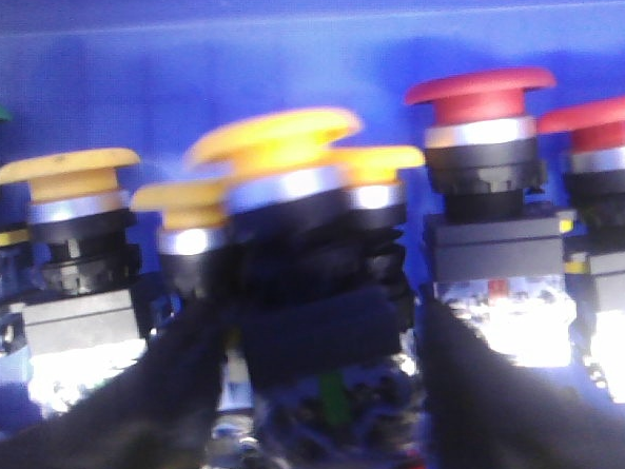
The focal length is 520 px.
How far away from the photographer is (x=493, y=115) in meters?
0.132

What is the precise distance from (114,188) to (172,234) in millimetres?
26

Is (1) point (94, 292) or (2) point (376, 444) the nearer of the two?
(2) point (376, 444)

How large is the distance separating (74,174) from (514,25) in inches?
5.40

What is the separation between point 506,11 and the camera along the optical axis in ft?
0.517

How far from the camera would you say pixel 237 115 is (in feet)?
0.548

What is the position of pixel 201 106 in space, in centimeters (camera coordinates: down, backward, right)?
(-4.1, -16.7, -3.6)

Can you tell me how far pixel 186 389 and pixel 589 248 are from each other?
0.361ft

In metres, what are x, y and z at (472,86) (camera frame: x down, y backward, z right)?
(-0.037, -0.127, 0.040)

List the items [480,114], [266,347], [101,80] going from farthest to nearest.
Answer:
[101,80], [480,114], [266,347]

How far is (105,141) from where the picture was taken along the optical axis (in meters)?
0.170

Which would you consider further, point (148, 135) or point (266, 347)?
point (148, 135)

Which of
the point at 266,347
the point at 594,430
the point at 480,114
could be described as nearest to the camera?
the point at 594,430

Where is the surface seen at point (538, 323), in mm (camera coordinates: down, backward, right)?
(23, -138, 59)

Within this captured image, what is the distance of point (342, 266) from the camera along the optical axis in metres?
0.110

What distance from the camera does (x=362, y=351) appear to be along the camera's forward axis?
107 mm

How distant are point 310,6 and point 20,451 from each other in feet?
0.445

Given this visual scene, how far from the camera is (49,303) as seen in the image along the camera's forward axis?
0.145m

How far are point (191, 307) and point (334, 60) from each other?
93 millimetres

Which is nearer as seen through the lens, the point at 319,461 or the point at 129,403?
the point at 129,403

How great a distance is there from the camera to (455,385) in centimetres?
8.4

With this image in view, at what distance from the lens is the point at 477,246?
13.7 centimetres

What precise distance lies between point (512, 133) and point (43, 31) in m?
0.145
